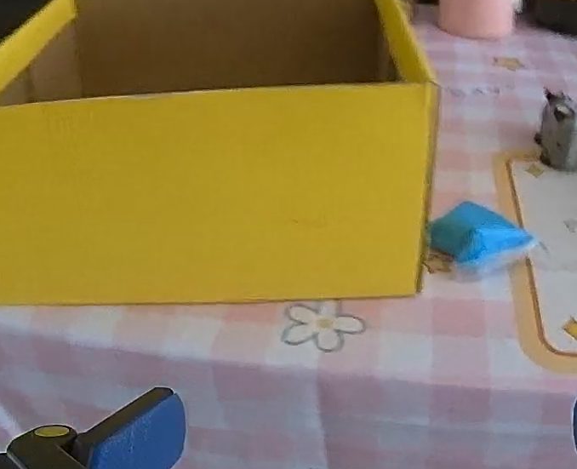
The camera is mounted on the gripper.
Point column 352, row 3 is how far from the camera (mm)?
It's 429mm away.
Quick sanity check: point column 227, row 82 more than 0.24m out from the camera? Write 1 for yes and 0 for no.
1
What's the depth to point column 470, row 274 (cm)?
It's 33cm away.
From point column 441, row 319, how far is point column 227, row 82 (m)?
Looks like 0.25m.
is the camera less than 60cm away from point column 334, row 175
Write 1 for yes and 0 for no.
1
